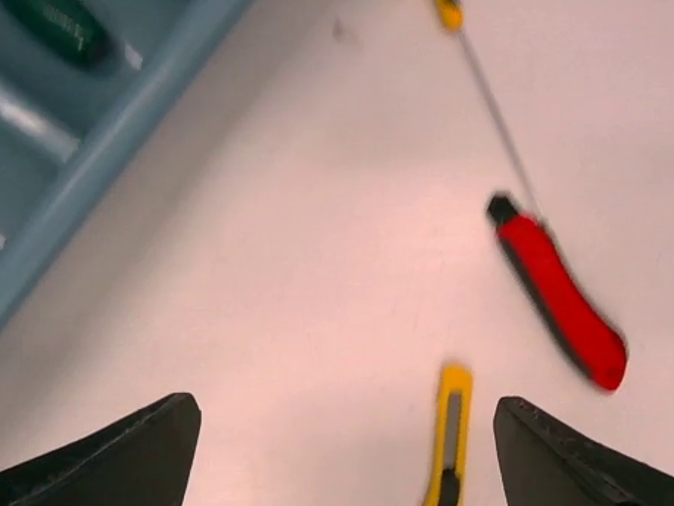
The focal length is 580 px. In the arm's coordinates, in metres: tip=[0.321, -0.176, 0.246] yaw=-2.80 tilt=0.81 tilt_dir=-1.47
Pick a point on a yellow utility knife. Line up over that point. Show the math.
Yellow utility knife: at (445, 453)
Going straight down, the gripper lands at: (273, 330)
Offset right in the picture ≈ 0.116 m
Offset up in the picture ≈ -0.086 m
Picture right, in the arm's axes = (cos(yaw), sin(yaw)) = (cos(-2.80), sin(-2.80)) = (-0.942, -0.335)
Picture up, in the arm's axes = (-sin(yaw), cos(yaw)) = (0.335, -0.942)
Move = offset right × picture right + offset up × picture up = 0.116 × (-0.942, -0.335) + (-0.086) × (0.335, -0.942) = (-0.138, 0.042) m
New position = tip + move = (0.321, -0.176) + (-0.138, 0.042) = (0.183, -0.134) m
Distance to move = √((-0.138)² + 0.042²) = 0.144 m
Lined up before the move (within 0.02 m)? 0.144 ≥ 0.02, so no
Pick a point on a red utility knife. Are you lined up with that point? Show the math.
Red utility knife: at (557, 291)
Going straight down, the gripper lands at: (273, 330)
Offset right in the picture ≈ 0.186 m
Offset up in the picture ≈ 0.026 m
Picture right, in the arm's axes = (cos(yaw), sin(yaw)) = (cos(-2.80), sin(-2.80)) = (-0.942, -0.335)
Picture up, in the arm's axes = (-sin(yaw), cos(yaw)) = (0.335, -0.942)
Move = offset right × picture right + offset up × picture up = 0.186 × (-0.942, -0.335) + 0.026 × (0.335, -0.942) = (-0.167, -0.087) m
New position = tip + move = (0.321, -0.176) + (-0.167, -0.087) = (0.154, -0.263) m
Distance to move = √((-0.167)² + (-0.087)²) = 0.188 m
Lined up (within 0.02 m)? 0.188 ≥ 0.02, so no
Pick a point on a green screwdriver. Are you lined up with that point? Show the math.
Green screwdriver: at (50, 15)
Going straight down, the gripper lands at: (273, 330)
Offset right in the picture ≈ -0.115 m
Offset up in the picture ≈ 0.167 m
Picture right, in the arm's axes = (cos(yaw), sin(yaw)) = (cos(-2.80), sin(-2.80)) = (-0.942, -0.335)
Picture up, in the arm's axes = (-sin(yaw), cos(yaw)) = (0.335, -0.942)
Move = offset right × picture right + offset up × picture up = -0.115 × (-0.942, -0.335) + 0.167 × (0.335, -0.942) = (0.164, -0.119) m
New position = tip + move = (0.321, -0.176) + (0.164, -0.119) = (0.485, -0.295) m
Distance to move = √(0.164² + (-0.119)²) = 0.203 m
Lined up (within 0.02 m)? 0.203 ≥ 0.02, so no
